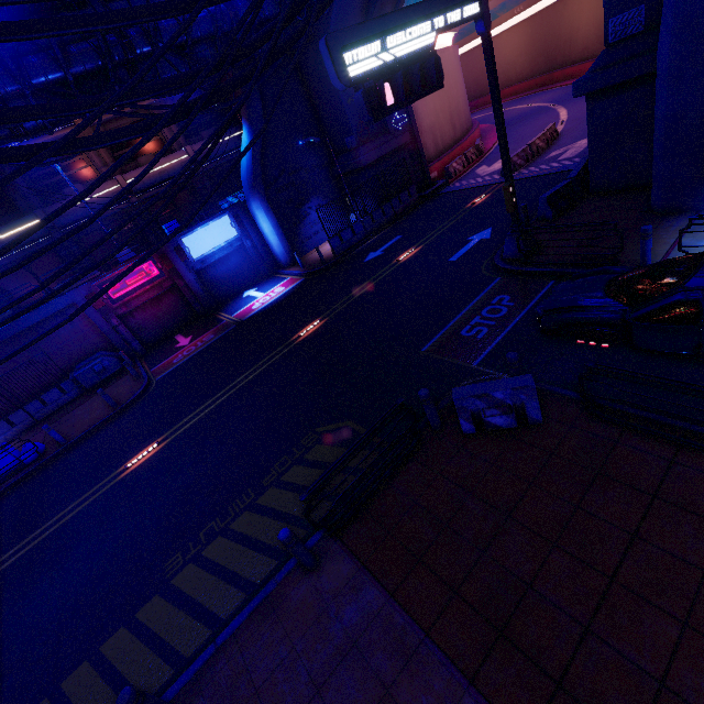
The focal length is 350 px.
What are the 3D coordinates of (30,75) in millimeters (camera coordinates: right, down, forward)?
(-11297, -9714, 12359)

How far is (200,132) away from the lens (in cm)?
2611

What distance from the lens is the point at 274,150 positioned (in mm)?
21672

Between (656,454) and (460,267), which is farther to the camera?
(460,267)

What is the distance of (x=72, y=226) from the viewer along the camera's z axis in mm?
22312

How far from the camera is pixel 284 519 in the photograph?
748 cm

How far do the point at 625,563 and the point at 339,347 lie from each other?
9.35 metres

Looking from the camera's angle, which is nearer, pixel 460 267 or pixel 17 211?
pixel 460 267

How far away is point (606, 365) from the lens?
18.1 feet

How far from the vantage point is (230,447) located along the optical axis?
1032 cm

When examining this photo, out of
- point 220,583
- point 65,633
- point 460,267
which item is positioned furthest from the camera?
point 460,267

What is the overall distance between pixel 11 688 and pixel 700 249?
17.9 metres

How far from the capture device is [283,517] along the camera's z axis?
754 cm

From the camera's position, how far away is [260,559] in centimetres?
695

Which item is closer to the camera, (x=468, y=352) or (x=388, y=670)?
(x=388, y=670)

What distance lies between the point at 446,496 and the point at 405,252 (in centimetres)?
1352

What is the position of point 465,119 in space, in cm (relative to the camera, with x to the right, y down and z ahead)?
(987, -2018, 3053)

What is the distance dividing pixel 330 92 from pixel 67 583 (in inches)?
979

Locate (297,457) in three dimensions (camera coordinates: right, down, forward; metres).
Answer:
(-1.37, 2.64, 8.85)

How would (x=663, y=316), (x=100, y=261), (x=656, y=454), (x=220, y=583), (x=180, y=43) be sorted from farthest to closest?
(x=180, y=43), (x=220, y=583), (x=663, y=316), (x=656, y=454), (x=100, y=261)

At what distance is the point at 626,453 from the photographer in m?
5.61

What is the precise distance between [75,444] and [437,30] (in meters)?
18.9

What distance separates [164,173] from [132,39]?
37.5 ft
